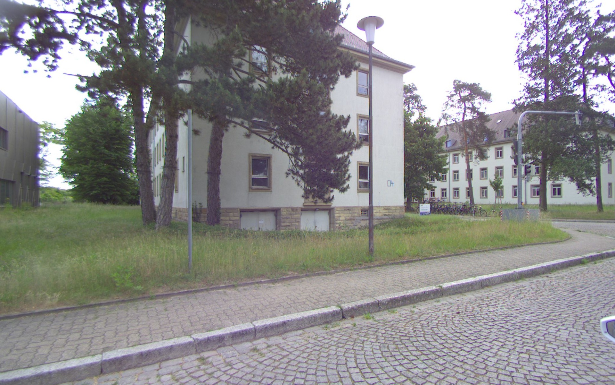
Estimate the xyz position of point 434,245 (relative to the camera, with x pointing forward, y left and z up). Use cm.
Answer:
(885, -350, -136)

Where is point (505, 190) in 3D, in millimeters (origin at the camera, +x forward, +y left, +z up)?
(57271, -35614, 706)

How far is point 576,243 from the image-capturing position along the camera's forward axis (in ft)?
34.0

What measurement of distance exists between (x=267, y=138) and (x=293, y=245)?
35.1 feet

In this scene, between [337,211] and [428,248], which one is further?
[337,211]

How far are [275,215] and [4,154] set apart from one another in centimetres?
2484

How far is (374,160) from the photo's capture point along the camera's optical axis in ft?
80.5

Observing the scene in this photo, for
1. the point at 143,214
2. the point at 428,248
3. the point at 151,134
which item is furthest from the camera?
the point at 151,134

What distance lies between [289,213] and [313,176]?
26.8 ft

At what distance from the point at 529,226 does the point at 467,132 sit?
1768 inches

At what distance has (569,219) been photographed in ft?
72.8

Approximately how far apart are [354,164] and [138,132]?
14559mm

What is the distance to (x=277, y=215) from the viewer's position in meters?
20.4

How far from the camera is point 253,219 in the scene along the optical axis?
1984 cm

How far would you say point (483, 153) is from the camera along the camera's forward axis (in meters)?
60.9

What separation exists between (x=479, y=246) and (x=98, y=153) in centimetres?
5054

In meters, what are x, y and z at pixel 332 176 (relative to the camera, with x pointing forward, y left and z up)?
(13.30, -0.98, 0.72)

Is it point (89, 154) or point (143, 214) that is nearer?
point (143, 214)

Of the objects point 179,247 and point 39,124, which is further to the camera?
point 39,124

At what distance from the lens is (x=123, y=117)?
45418mm

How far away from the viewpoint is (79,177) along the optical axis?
43933 millimetres

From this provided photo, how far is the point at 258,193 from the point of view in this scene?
19.6m

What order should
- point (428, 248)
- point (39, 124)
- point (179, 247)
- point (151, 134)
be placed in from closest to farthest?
point (179, 247)
point (428, 248)
point (151, 134)
point (39, 124)
